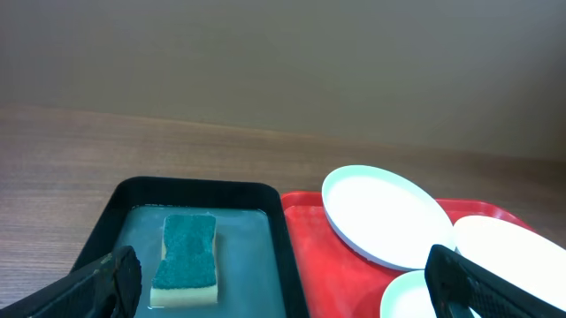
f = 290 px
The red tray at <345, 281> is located 9.7 inches from the end effector's fingertips.
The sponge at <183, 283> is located 7.2 inches from the end effector's fingertips.
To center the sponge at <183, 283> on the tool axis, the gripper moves 3.3 inches left and 5.1 inches down.
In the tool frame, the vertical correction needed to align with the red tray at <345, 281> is 7.2 inches down.
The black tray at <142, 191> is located 11.8 inches from the end effector's fingertips.
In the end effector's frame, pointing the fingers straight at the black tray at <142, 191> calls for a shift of 6.6 inches left and 4.4 inches down.
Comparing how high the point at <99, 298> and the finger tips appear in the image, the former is lower.
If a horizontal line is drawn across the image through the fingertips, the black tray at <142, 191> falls above it.
